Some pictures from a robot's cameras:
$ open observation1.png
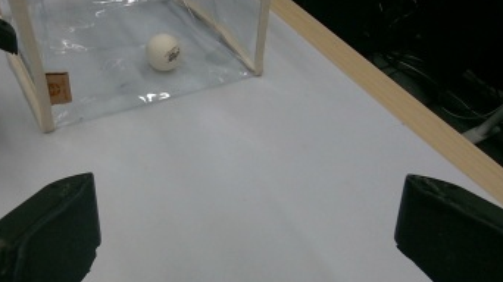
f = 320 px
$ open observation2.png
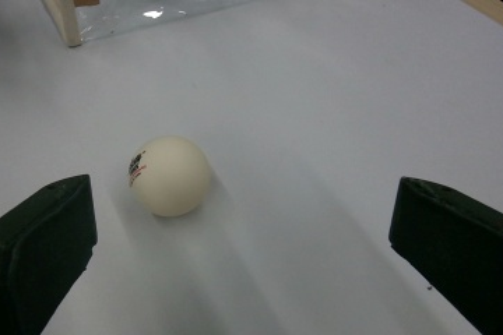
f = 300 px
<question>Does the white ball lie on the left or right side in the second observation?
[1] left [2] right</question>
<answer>[1]</answer>
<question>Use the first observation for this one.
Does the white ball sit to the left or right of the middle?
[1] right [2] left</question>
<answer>[2]</answer>
